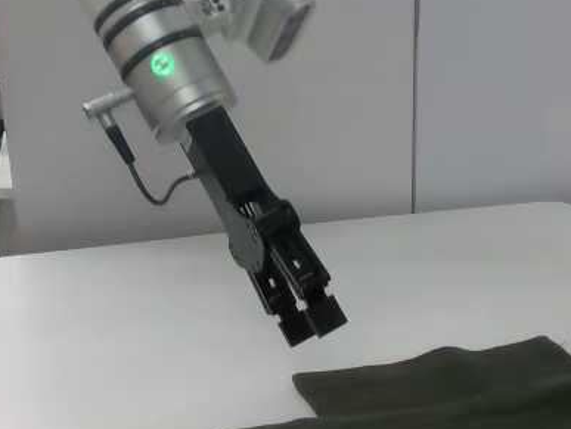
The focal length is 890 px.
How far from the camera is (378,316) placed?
2.240ft

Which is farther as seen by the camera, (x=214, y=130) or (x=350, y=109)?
(x=350, y=109)

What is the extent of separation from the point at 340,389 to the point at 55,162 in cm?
40.2

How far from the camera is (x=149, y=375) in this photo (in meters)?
0.608

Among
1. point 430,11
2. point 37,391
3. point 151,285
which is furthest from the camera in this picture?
point 430,11

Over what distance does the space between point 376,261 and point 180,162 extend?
219mm

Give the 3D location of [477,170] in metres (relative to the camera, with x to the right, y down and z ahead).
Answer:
(0.197, -0.046, 0.927)

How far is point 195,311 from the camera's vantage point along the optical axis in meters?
0.700

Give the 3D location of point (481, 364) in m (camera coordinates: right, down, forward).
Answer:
(0.129, 0.099, 0.602)

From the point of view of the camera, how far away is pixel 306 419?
0.538m

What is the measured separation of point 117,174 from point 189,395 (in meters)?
0.335

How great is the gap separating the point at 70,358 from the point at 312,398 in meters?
0.181

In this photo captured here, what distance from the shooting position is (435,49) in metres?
0.872

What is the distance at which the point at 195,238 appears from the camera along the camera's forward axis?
2.830ft

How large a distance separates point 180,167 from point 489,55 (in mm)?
322

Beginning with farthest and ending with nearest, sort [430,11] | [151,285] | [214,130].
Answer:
[430,11]
[151,285]
[214,130]

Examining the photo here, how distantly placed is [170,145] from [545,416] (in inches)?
17.84

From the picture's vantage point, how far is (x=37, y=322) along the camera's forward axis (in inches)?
27.31

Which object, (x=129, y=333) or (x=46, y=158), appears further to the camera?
(x=46, y=158)

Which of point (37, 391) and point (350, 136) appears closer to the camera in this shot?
point (37, 391)

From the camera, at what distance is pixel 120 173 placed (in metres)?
0.859

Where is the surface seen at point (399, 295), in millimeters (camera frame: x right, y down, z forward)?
(90, 64, 717)

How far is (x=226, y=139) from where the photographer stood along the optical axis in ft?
1.668
